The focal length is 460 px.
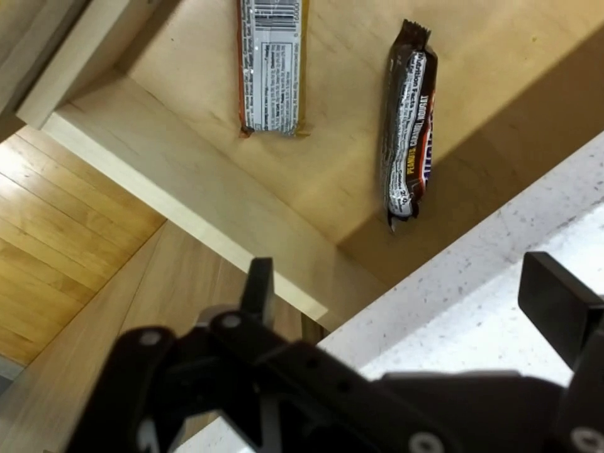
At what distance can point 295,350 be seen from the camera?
97 millimetres

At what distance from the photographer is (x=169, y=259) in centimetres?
82.7

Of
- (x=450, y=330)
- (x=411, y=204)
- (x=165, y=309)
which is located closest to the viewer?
(x=450, y=330)

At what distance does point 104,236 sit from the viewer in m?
1.276

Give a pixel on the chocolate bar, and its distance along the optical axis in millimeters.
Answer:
(409,125), 295 millimeters

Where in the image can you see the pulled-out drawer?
(188, 194)

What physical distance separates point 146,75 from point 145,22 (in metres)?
0.033

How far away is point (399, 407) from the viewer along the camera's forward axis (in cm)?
7.8

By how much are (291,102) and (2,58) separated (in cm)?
15.2

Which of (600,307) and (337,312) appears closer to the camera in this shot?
(600,307)

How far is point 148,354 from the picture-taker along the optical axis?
103 mm

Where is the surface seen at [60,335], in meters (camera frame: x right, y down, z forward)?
(-0.681, 0.306, 1.313)

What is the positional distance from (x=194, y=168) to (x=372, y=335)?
14.8 centimetres

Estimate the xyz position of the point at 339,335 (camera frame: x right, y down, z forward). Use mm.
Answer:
(21, 60, 256)

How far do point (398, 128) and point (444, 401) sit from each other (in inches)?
9.09

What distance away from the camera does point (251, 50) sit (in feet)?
0.895

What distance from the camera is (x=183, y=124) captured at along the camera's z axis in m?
0.317

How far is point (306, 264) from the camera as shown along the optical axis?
0.320 meters
